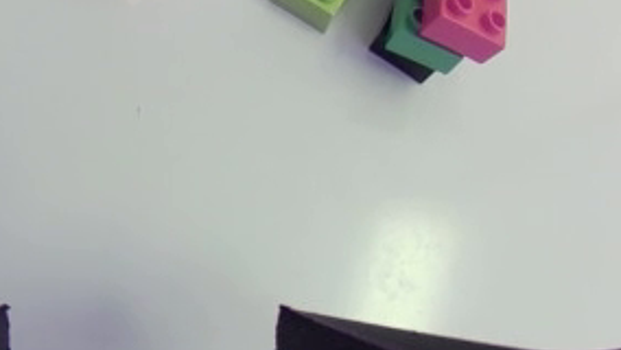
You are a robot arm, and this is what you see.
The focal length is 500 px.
<question>Is point column 40, row 189 nearer to the camera than point column 497, row 250, or the other way round?</question>
<answer>Point column 40, row 189, by the look of it.</answer>
<question>What distance separates point column 134, row 289 from point column 151, row 92? Give it in centimetres.</question>
<answer>Somewhere around 8.6 cm.</answer>
<question>How far from the camera would you say point column 62, row 132 is? Give it in centimetres.</question>
<answer>Roughly 19.6 cm from the viewpoint.</answer>
<question>How far from the camera would you say point column 307, row 206 is? Give it in centimetres.</question>
<answer>Somewhere near 21.4 cm.</answer>
<question>How far from the camera would you say point column 348, row 224 is? Give it in centimetres.</question>
<answer>That's 21.7 cm.</answer>
<question>How far away from the viewer does point column 151, row 92 sit? Give it in centimetres.</question>
<answer>About 20.9 cm.</answer>
